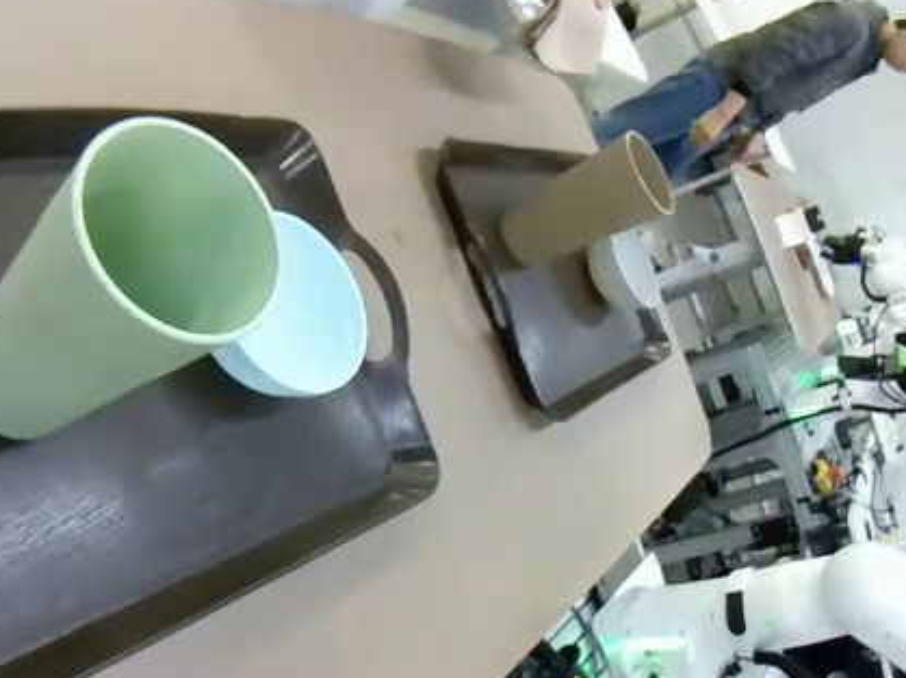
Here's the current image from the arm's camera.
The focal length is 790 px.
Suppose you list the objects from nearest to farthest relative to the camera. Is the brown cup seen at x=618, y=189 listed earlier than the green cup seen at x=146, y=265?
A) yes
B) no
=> B
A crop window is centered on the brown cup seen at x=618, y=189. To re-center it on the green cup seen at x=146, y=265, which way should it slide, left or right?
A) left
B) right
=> A
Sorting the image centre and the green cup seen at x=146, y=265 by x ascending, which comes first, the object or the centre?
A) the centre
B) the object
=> B
